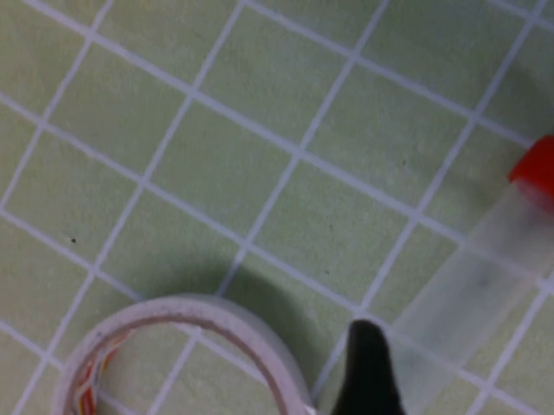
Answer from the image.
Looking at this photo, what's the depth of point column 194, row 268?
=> About 22.2 cm.
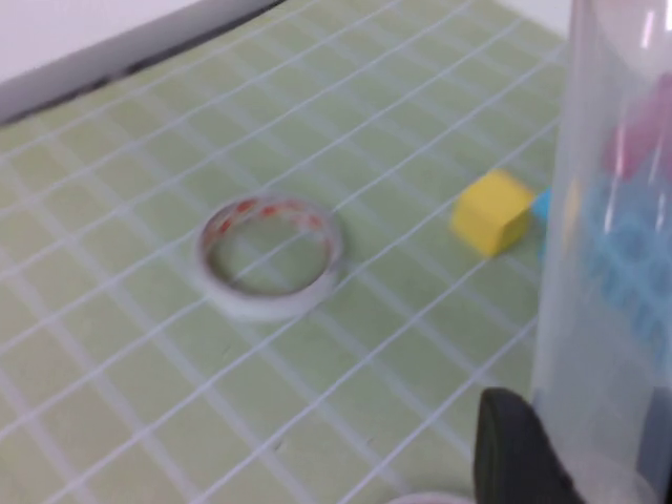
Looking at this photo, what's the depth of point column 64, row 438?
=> About 35.4 cm.
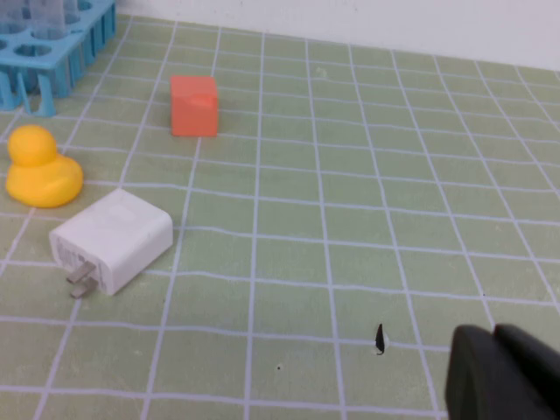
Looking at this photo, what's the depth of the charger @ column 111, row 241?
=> About 30.2 cm.
